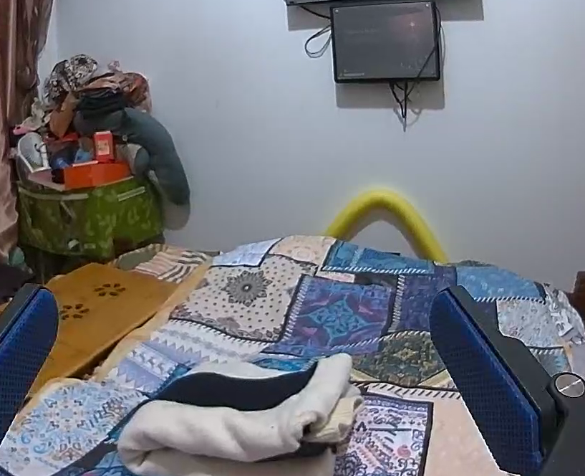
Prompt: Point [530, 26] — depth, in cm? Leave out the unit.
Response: 133.7

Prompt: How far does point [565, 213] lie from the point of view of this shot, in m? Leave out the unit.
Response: 1.514

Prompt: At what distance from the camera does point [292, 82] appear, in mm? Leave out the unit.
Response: 1705

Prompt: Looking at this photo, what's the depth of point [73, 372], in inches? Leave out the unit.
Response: 28.3

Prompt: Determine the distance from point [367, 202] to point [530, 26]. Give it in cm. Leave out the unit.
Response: 94.3

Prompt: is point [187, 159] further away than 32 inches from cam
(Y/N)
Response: Y

